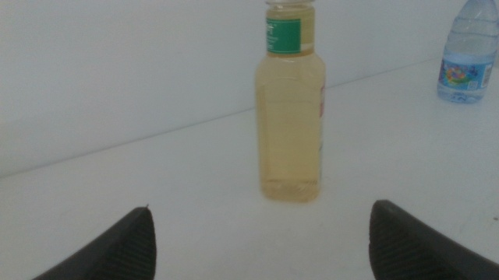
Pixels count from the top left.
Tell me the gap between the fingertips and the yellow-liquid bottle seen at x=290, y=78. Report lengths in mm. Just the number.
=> 197
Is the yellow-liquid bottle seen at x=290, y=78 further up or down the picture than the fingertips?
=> up
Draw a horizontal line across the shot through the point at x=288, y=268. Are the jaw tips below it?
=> no
